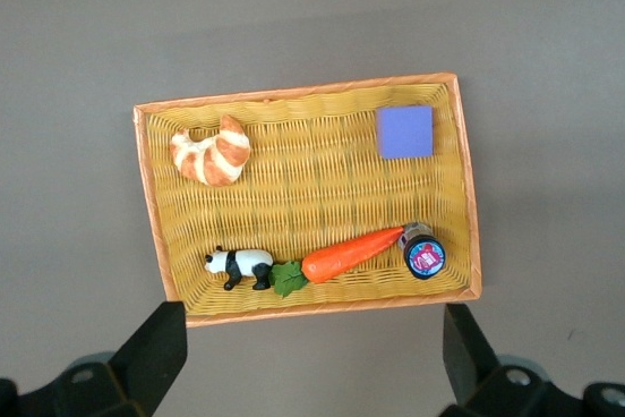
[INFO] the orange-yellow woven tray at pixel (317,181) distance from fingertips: 0.431 m
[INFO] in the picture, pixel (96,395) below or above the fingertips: below
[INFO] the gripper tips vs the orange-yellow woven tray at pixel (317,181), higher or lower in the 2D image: lower
